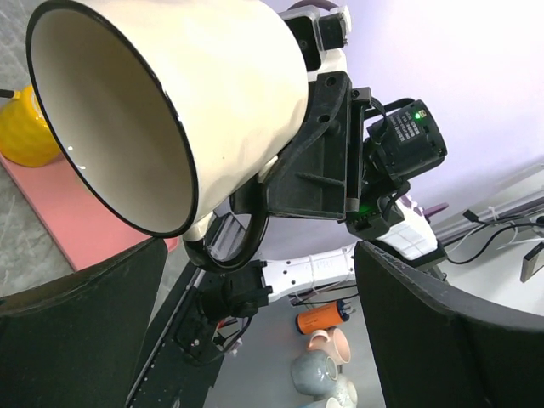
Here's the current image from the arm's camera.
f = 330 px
For the longest reach from an image edge to the cream mug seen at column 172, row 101, should the arm enter from the left or right edge?
right
Of right or left, which half of the picture lacks the cream mug?
right
